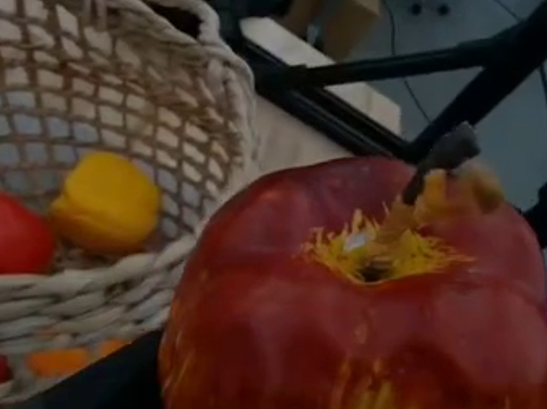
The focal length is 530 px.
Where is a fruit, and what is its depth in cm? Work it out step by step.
Location: (107, 203)
Opposite edges: (63, 182), (154, 230)
Size in the image = sqrt((154 - 63)**2 + (230 - 182)**2) = 103 px
Real size ~ 7.7 cm
Distance = focal length * real size / size in the image = 530 * 7.7 / 103 = 39.6 cm
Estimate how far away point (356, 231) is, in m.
0.097
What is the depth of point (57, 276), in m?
0.206
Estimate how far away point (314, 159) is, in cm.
68.6
